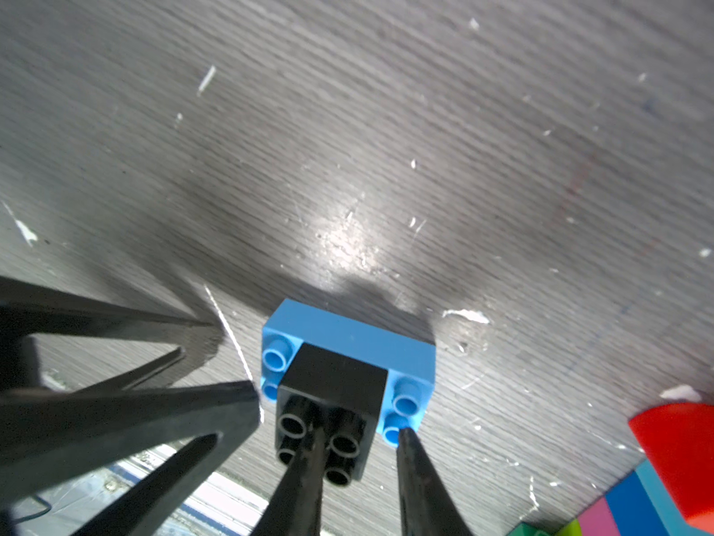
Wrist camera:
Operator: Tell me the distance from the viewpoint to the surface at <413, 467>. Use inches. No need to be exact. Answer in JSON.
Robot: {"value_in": 3}
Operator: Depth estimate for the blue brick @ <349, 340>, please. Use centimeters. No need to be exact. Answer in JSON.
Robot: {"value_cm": 11}
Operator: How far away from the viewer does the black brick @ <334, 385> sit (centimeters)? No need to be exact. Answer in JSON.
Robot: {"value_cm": 9}
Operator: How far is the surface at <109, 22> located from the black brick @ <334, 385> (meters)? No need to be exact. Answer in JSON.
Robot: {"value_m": 0.13}
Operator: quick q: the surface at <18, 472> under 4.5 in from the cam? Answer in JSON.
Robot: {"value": true}
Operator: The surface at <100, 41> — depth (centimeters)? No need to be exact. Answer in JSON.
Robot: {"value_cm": 10}
